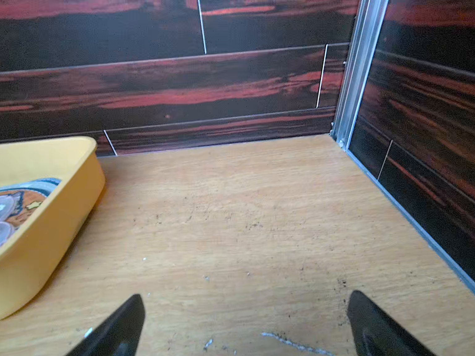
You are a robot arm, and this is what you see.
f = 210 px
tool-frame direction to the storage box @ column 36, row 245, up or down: down
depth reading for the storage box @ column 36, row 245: 196 millimetres
